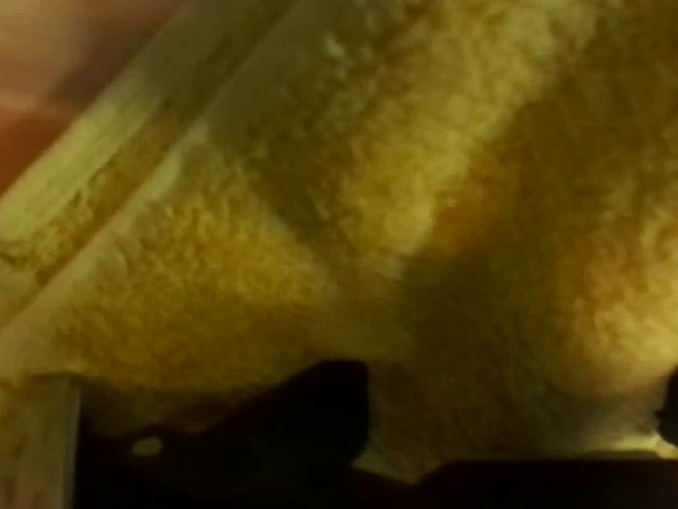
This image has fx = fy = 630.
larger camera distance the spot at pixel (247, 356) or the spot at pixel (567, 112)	The spot at pixel (247, 356).
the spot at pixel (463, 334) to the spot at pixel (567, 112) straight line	1.7 inches.
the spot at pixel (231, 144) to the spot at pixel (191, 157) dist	0.3 inches.
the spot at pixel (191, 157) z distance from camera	4.0 inches.
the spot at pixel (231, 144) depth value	3.9 inches.
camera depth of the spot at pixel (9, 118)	4.1 inches.
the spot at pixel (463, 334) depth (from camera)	4.5 inches.
